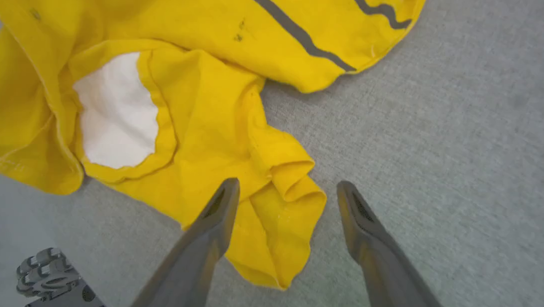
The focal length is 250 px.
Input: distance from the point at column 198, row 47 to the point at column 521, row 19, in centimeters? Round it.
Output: 16 centimeters.
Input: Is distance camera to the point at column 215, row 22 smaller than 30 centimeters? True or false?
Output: True.
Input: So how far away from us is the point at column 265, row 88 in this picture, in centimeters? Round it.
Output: 15 centimeters.
